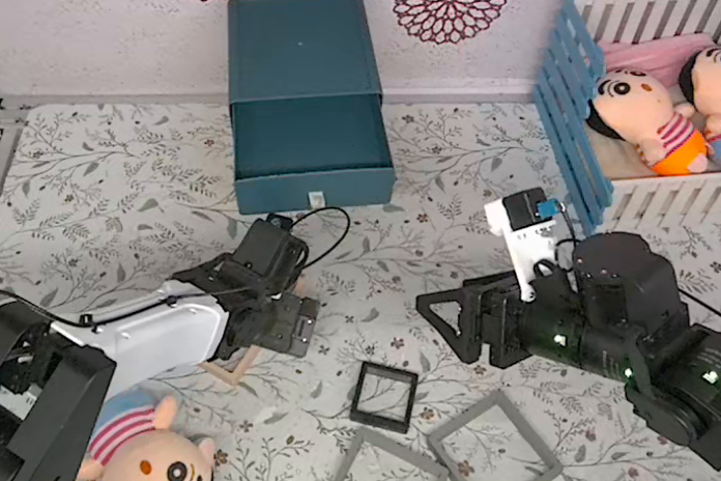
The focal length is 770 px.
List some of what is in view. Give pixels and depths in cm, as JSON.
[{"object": "blue white toy crib", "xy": [658, 103], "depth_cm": 103.8}, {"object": "plush doll orange pants", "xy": [633, 108], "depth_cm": 104.9}, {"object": "black brooch box", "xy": [383, 396], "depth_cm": 93.0}]
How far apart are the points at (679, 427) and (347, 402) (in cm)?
45.1
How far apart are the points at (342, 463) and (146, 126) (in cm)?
60.3
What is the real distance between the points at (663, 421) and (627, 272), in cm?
10.7
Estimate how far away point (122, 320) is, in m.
0.573
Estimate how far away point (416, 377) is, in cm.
93.0
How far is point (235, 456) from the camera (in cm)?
88.0
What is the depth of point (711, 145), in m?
1.049
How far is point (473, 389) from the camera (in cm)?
93.1
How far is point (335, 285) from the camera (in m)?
1.026
